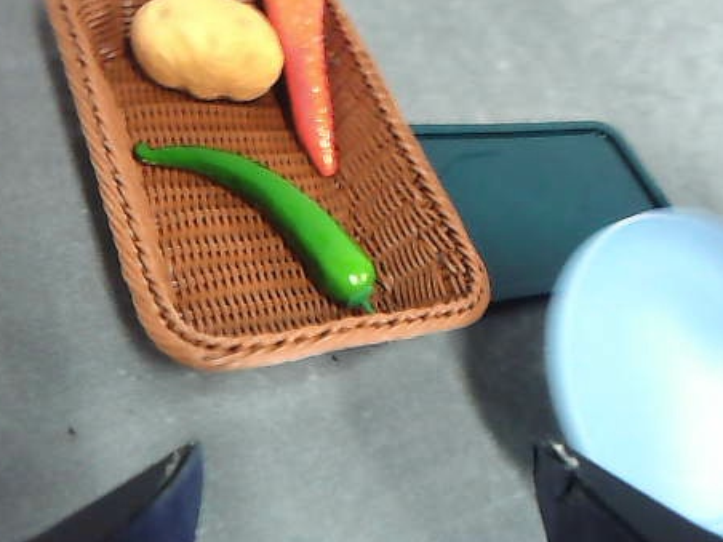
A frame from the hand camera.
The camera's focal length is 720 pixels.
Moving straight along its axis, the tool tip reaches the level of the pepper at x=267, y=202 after 0.308 m.
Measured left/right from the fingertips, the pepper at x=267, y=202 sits 0.061 m left.
